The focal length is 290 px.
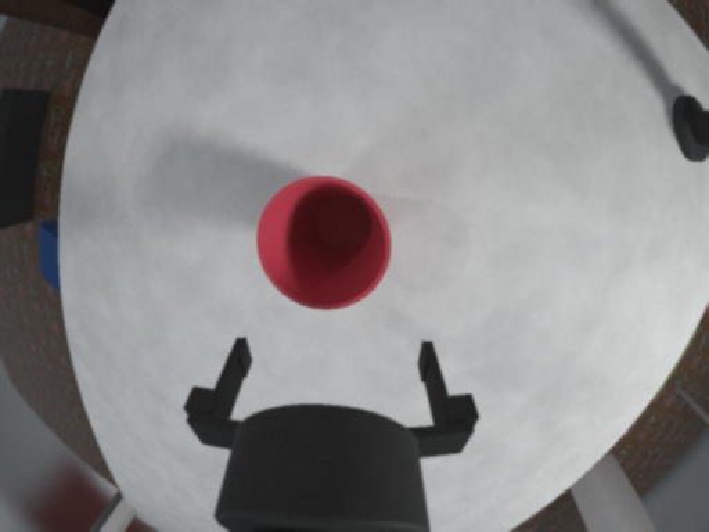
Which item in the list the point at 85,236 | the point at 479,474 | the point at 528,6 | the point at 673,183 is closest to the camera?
the point at 528,6

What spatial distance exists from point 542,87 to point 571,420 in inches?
16.87

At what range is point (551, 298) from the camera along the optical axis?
0.258 m

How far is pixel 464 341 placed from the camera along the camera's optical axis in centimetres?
28.0

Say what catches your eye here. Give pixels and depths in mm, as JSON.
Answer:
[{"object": "cup", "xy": [323, 243], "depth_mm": 254}]

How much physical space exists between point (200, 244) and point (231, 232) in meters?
0.043

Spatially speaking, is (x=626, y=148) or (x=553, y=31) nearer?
(x=553, y=31)

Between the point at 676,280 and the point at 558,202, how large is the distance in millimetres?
264

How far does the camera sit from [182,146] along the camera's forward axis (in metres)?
0.248

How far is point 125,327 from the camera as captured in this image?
32.6cm

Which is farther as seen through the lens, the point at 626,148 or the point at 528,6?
the point at 626,148

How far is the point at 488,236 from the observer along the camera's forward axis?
0.814 ft

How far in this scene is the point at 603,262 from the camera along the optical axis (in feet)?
0.790

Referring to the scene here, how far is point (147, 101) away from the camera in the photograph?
23.5 centimetres

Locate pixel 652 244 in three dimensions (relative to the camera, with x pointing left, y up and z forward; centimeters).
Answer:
(-36.3, 2.6, 22.5)

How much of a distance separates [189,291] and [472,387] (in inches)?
13.31

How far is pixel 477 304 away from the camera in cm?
26.8

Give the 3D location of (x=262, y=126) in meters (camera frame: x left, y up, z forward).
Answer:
(0.084, 0.126, 0.238)
